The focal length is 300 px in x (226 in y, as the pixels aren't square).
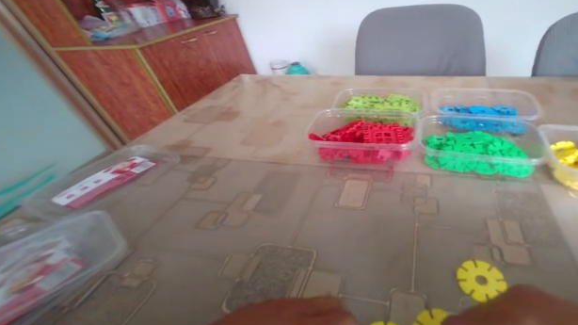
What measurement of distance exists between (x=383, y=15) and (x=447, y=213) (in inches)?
31.26

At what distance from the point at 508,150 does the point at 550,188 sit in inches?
2.88

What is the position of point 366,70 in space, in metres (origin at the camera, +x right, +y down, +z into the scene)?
(0.251, -0.402, 0.922)

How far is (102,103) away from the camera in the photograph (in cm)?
168.5

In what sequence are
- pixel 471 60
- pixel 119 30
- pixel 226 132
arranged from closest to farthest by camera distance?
1. pixel 226 132
2. pixel 471 60
3. pixel 119 30

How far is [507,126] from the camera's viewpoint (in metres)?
0.408

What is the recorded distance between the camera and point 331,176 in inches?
17.00

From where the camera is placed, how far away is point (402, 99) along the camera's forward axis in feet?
1.593

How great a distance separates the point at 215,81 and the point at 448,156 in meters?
1.495

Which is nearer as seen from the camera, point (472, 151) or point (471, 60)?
point (472, 151)

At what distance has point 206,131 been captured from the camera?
23.75 inches

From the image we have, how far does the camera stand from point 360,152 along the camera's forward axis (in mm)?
408

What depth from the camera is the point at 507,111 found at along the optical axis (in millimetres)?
420

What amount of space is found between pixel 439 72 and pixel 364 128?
25.35 inches

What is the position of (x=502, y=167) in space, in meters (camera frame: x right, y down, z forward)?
(0.271, 0.016, 0.348)

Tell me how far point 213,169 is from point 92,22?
57.35 inches

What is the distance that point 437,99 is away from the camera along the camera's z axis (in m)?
0.461

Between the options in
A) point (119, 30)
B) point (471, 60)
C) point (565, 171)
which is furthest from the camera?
point (119, 30)

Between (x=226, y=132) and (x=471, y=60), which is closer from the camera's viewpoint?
(x=226, y=132)

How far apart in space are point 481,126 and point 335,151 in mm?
237

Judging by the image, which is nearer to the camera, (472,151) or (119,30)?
(472,151)

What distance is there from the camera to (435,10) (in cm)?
70.7

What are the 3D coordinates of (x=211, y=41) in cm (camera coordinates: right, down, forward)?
(-43.7, -87.2, 160.3)
